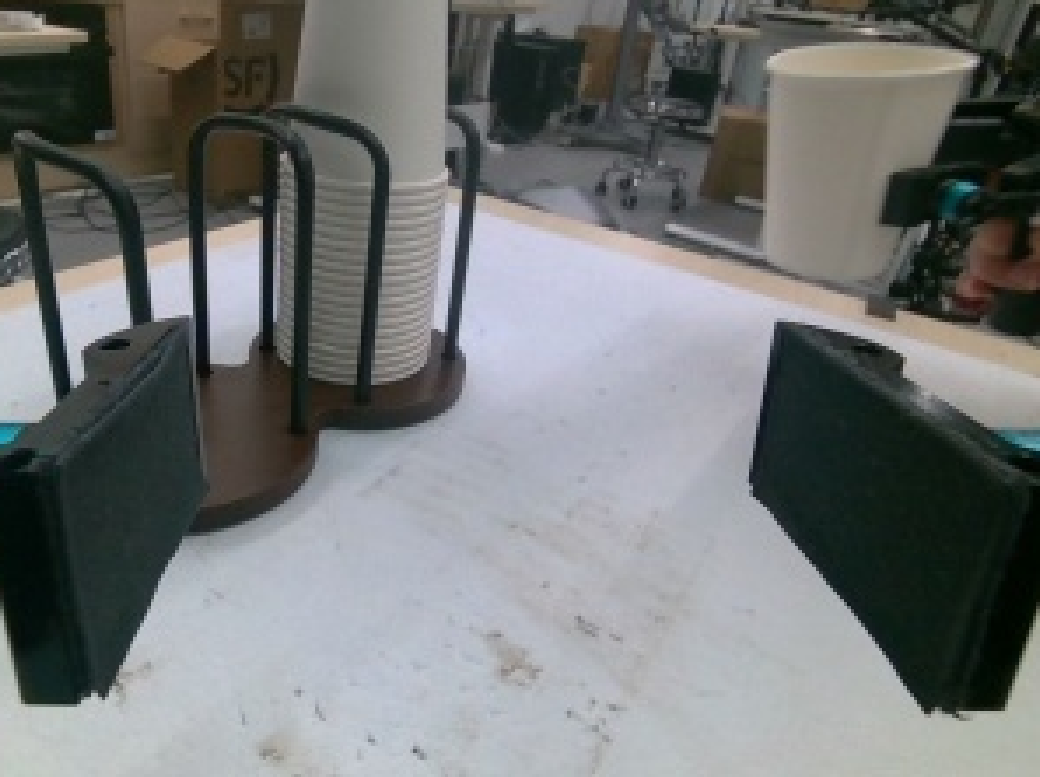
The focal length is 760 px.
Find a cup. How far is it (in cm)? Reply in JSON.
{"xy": [866, 96], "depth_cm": 30.4}
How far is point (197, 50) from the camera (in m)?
2.60
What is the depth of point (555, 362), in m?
0.42
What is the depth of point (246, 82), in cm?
255.1
